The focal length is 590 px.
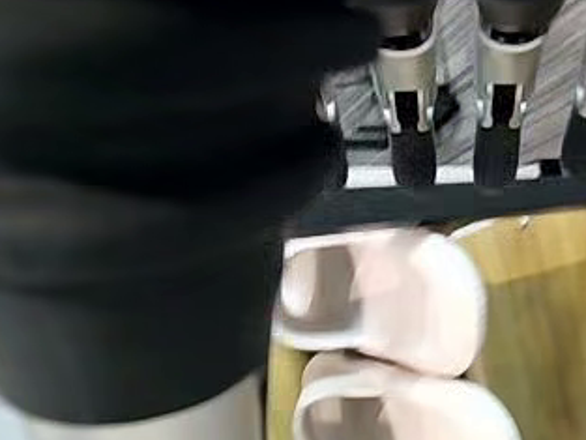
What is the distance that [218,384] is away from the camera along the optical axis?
0.061 m

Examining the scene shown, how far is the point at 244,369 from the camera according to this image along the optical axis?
63mm

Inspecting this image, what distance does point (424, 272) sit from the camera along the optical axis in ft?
1.115

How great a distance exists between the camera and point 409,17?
110 millimetres

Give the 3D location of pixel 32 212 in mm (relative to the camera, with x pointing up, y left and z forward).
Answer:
(0, 19, 48)

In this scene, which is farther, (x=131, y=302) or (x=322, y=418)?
(x=322, y=418)

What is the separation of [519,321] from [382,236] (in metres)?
0.205

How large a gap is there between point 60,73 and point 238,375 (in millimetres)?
33

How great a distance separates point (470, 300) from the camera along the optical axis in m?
0.318

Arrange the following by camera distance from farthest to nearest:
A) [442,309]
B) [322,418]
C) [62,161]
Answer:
[322,418] > [442,309] > [62,161]

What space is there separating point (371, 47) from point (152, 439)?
47mm

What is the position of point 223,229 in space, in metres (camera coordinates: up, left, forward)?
(-0.001, 0.006, 0.054)

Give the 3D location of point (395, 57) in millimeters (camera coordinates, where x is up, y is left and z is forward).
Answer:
(33, -22, 126)

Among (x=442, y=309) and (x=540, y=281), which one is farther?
(x=540, y=281)

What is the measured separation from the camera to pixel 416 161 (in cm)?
17.2

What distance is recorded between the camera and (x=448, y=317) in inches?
12.77

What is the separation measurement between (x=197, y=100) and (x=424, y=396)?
33.8cm

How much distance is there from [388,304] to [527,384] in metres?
0.209

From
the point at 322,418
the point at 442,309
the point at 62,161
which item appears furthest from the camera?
the point at 322,418

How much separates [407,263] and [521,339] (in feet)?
0.696

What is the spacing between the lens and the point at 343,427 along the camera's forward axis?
1.366 feet

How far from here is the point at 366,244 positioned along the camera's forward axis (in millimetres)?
390

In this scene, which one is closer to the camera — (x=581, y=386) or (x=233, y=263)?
(x=233, y=263)
